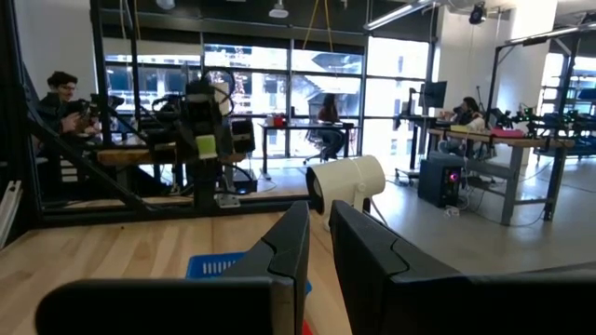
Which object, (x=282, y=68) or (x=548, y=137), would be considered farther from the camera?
(x=282, y=68)

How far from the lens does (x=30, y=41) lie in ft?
9.611

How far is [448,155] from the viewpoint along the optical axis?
3.358m

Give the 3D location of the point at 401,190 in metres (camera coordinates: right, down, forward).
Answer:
(1.336, 0.318, 3.840)

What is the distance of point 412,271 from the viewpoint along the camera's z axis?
6.0 centimetres

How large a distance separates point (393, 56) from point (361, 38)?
22.39 inches

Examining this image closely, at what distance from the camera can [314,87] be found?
4467mm

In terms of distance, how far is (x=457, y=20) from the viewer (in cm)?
450.2

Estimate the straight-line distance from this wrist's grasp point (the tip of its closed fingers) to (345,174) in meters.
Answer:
0.532

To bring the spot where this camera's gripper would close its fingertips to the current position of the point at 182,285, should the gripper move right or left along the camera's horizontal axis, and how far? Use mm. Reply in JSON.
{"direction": "left", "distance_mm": 24}

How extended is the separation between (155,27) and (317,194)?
4.132m

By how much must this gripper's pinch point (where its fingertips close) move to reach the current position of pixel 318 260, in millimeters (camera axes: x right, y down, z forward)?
(29, 152, 438)

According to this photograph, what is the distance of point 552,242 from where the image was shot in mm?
2509

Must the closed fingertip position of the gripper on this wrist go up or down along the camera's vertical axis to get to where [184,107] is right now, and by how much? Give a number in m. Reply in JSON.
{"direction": "up", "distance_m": 0.123}

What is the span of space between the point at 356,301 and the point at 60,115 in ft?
6.394

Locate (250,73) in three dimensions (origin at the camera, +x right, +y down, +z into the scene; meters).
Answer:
(-0.631, -1.287, 4.241)

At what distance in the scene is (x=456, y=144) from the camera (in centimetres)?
353.5

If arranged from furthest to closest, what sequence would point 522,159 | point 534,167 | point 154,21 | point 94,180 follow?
1. point 154,21
2. point 534,167
3. point 522,159
4. point 94,180

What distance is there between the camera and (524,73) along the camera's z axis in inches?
143.00

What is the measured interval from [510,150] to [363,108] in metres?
2.154

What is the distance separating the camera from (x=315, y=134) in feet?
14.401

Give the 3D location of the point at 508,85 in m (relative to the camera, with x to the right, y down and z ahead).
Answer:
(2.562, -0.964, 3.624)

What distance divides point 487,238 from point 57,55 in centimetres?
437.2

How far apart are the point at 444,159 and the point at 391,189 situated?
0.801 meters

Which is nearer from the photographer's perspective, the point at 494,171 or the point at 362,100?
the point at 494,171

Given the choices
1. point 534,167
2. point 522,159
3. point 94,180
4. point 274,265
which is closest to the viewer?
point 274,265

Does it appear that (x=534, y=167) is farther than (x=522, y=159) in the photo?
Yes
